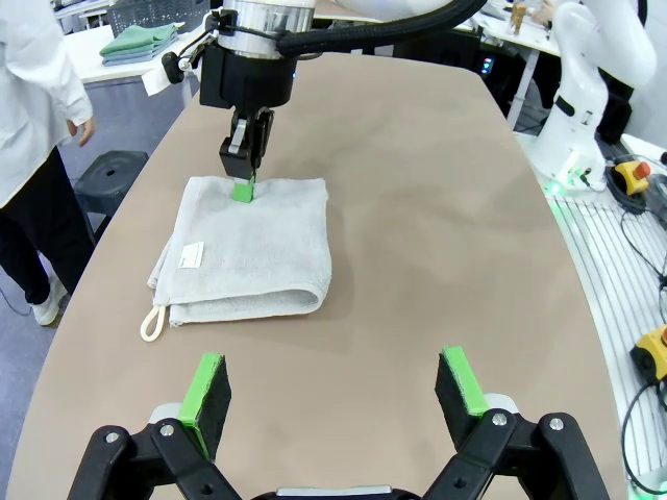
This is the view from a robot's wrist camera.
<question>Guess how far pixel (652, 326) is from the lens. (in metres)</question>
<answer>0.52 metres</answer>
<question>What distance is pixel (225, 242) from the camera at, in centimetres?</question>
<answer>39 centimetres</answer>
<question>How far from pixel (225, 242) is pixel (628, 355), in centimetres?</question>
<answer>65 centimetres</answer>
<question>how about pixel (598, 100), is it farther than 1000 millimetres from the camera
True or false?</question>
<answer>false</answer>
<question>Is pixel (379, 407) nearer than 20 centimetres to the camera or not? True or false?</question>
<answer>false</answer>
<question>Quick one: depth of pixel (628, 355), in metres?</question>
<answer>0.49 metres</answer>
